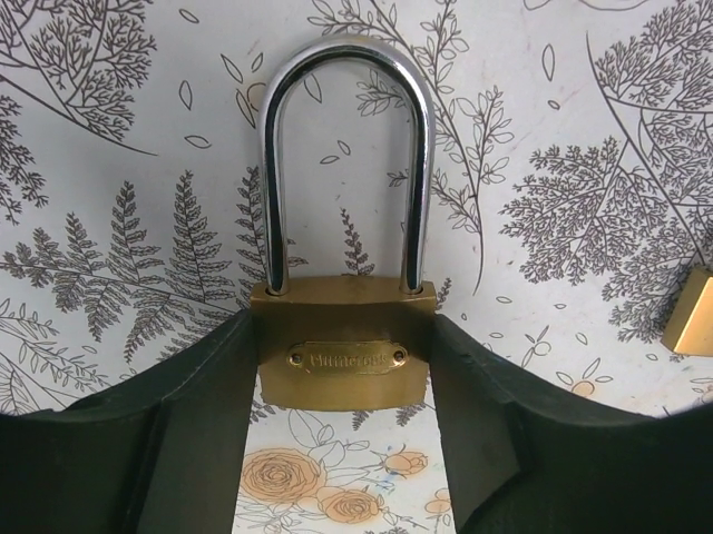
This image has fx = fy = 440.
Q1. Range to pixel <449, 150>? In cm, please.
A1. It's 12.5 cm away.

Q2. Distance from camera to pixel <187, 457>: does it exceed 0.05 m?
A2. Yes

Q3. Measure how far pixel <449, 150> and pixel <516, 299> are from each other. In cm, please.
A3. Approximately 6.0 cm.

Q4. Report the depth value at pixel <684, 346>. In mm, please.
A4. Depth: 151 mm.

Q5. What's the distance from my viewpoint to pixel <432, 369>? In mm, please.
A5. About 130 mm.

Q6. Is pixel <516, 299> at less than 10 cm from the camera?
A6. No

